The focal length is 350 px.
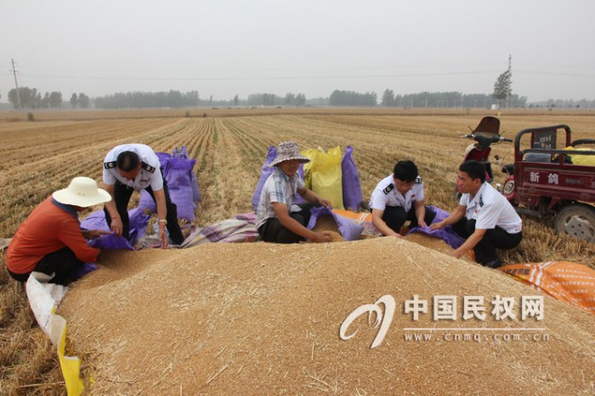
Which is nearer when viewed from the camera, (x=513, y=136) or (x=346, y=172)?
(x=346, y=172)

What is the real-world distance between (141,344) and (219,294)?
0.52 metres

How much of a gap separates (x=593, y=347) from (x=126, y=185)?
410 cm

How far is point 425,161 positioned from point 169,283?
831cm

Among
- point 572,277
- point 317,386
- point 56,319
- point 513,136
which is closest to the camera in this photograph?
point 317,386

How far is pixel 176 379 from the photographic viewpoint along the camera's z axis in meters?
1.76

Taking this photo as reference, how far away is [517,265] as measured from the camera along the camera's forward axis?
3.23m

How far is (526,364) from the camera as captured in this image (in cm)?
173

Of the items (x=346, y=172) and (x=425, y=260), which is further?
(x=346, y=172)

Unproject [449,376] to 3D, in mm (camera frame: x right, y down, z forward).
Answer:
(714, 841, 1660)

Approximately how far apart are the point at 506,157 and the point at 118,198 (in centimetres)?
1032

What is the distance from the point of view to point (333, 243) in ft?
8.90

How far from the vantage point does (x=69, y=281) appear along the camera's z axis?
9.87ft

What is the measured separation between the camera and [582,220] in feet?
12.4

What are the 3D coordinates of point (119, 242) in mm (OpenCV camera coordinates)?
(-1713, 429, 3400)

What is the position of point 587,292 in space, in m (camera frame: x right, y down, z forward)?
(2.16, 0.70, 2.63)

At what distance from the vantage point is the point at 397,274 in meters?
2.14

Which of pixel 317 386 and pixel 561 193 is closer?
pixel 317 386

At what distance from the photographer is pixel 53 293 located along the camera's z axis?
2729 mm

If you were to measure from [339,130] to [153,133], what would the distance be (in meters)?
11.2

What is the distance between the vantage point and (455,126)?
22906mm

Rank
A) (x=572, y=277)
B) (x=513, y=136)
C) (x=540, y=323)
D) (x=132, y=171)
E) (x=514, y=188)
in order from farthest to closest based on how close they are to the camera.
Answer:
1. (x=513, y=136)
2. (x=514, y=188)
3. (x=132, y=171)
4. (x=572, y=277)
5. (x=540, y=323)

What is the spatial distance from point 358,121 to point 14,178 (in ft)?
80.4
